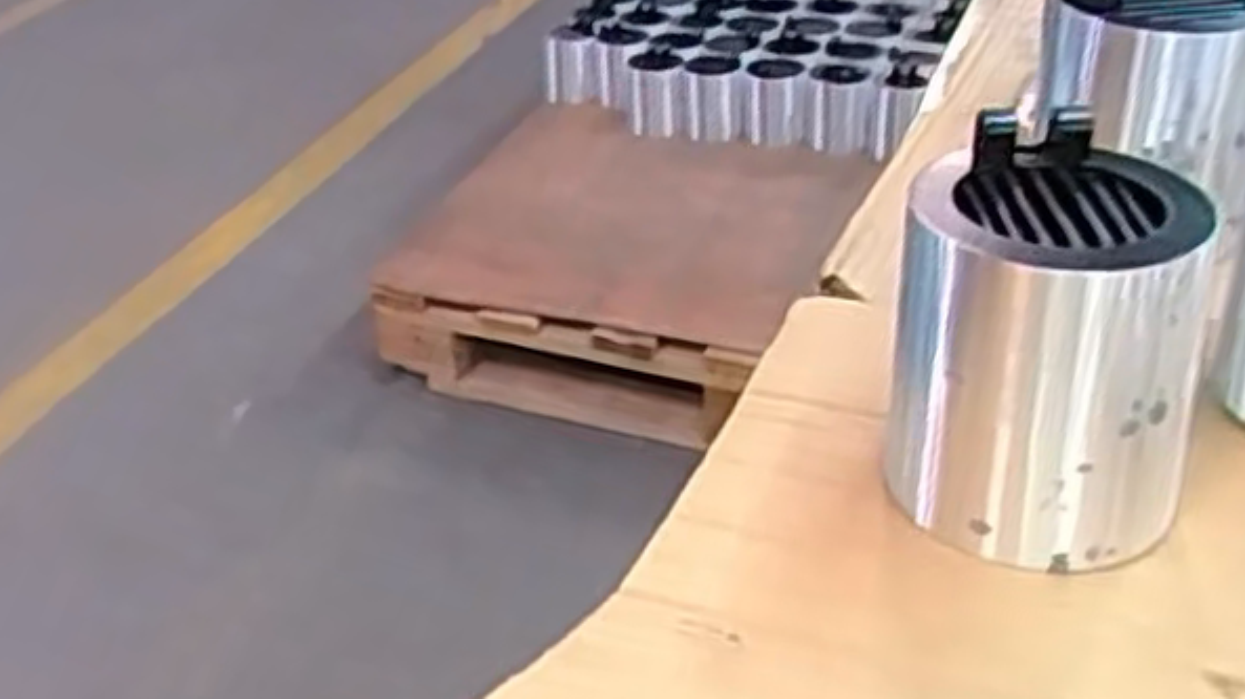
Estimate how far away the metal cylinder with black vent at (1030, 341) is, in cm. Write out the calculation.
Opposite edges: (1062, 108), (1062, 574)
Physical size ~ 15.4 cm
Size in the image = 574 - 108 = 466 px
Focal length ~ 1400 px
Distance = focal length * physical size / size in the image = 1400 * 15.4 / 466 = 46.3 cm
